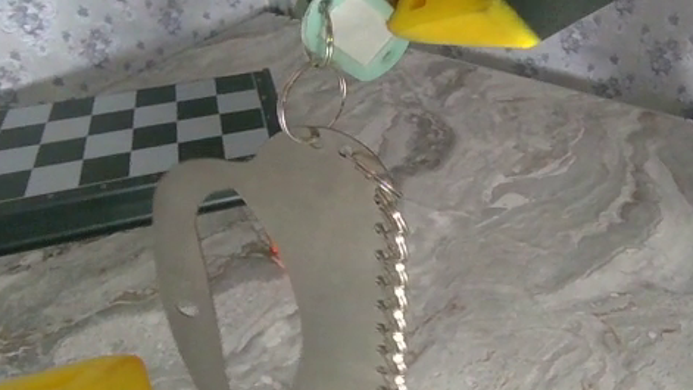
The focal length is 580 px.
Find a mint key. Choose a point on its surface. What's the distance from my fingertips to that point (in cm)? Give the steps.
Where the fingertips would meet: at (437, 388), depth ≈ 9.3 cm
Mint key: at (352, 30), depth ≈ 14.4 cm
Forward = object depth − fingertip depth = 14.4 − 9.3 = 5.1 cm
Right of the fingertips ≈ -2.0 cm
Down from the fingertips ≈ -7.0 cm
Total distance = √(forward² + right² + down²) = √(5.1² + (-2.0)² + (-7.0)²) = 8.9 cm
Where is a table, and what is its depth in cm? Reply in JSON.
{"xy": [614, 259], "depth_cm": 46.6}
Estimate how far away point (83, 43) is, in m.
0.686
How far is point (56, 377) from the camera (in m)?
0.084
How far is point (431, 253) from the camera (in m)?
0.471
